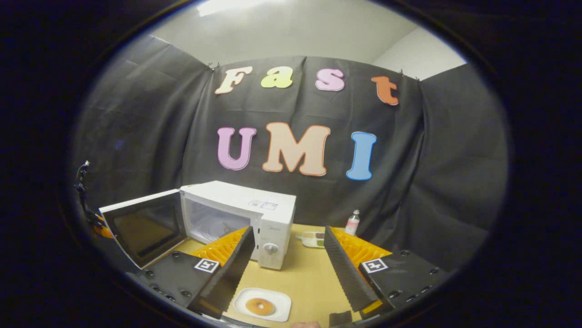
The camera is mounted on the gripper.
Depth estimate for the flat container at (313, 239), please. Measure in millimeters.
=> 642 mm
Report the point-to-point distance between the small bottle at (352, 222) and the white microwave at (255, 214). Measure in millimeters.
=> 538 mm
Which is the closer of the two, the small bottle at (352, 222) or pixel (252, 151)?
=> The small bottle at (352, 222)
